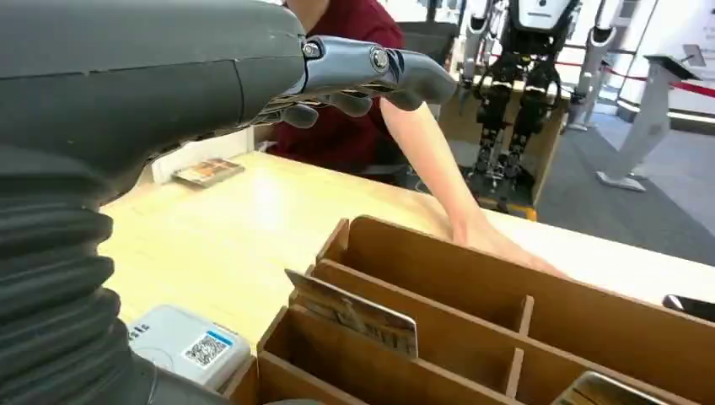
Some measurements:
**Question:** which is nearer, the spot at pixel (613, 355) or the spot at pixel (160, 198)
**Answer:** The spot at pixel (613, 355)

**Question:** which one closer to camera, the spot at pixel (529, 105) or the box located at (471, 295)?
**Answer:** The box located at (471, 295)

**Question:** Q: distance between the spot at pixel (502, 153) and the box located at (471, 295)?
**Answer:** 75.7in

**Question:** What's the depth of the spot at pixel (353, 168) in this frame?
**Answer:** 29.8in

